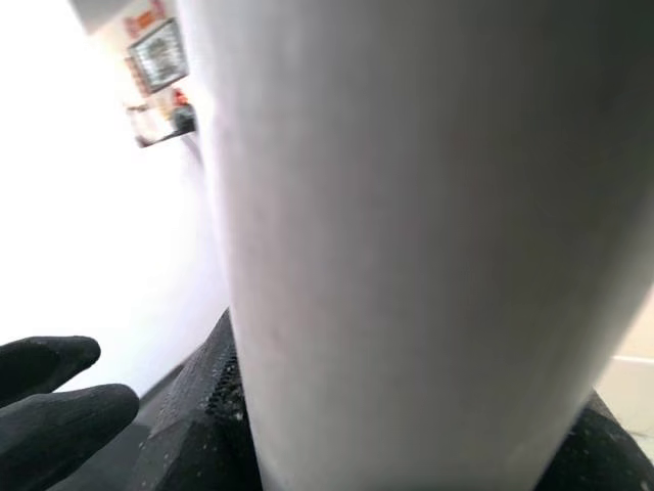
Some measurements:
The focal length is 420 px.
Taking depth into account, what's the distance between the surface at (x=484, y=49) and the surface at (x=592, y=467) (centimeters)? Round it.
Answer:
Looks like 6cm.
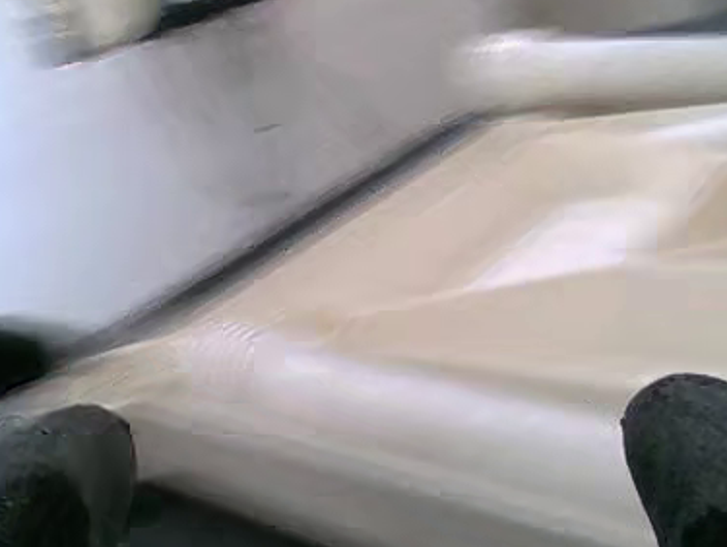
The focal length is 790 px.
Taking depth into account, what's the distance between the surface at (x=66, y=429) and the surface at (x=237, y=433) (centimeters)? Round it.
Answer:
Looks like 17cm.
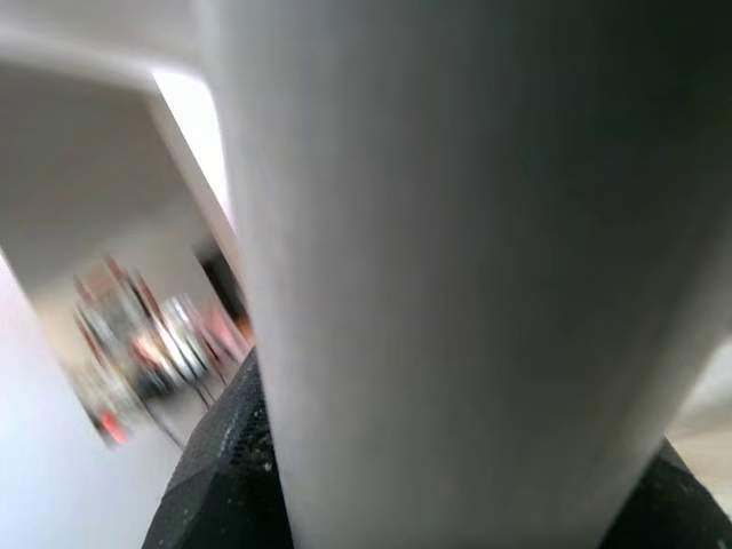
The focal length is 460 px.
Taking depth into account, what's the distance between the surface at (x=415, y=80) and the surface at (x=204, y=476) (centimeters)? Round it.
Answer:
Looks like 5cm.
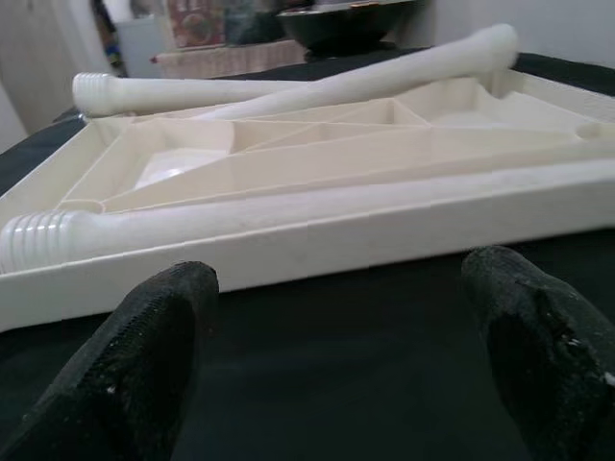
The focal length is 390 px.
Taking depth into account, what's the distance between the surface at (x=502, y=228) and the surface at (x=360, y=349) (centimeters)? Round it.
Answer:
Looks like 10cm.
